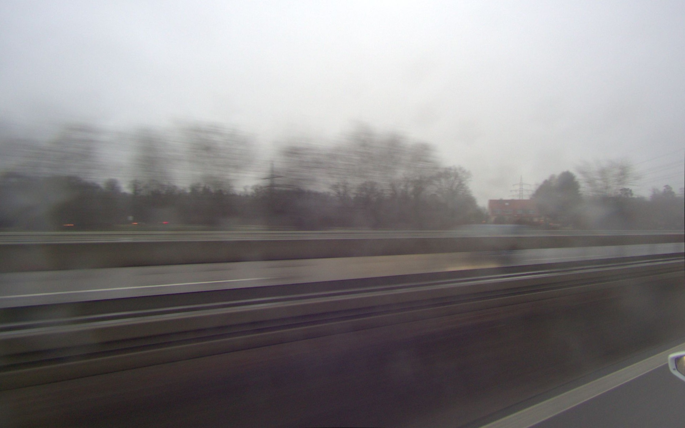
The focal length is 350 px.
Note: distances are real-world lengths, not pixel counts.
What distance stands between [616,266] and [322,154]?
16609mm

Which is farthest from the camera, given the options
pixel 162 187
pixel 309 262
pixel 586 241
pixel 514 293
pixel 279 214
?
pixel 279 214

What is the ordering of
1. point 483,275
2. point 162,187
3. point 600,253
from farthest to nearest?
point 162,187 → point 600,253 → point 483,275

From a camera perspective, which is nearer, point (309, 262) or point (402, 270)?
point (309, 262)

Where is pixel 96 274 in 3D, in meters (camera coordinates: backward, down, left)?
(-2.40, 0.38, 1.70)

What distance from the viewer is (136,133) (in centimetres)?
1878

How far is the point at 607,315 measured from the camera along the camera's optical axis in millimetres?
5215

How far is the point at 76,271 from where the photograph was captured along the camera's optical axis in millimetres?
2307

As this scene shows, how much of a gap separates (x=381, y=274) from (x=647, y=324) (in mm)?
3983

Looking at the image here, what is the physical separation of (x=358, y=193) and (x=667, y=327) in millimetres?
21190

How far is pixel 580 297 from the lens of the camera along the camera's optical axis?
6518 mm

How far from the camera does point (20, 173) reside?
15501 mm

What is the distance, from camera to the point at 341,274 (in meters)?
3.70

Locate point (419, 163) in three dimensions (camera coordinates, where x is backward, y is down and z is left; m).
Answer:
(-25.17, -3.64, -5.35)

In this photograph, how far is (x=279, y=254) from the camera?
3.05 meters

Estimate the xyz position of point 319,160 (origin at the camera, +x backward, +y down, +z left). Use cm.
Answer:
(-2067, -317, 152)

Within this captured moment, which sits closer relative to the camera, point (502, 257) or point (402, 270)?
point (402, 270)

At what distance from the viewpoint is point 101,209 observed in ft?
55.4

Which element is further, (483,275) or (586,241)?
(586,241)

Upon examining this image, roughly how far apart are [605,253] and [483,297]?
12.3 feet

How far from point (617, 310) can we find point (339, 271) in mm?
4767

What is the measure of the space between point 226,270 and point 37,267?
1160 mm

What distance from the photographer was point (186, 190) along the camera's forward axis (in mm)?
18581
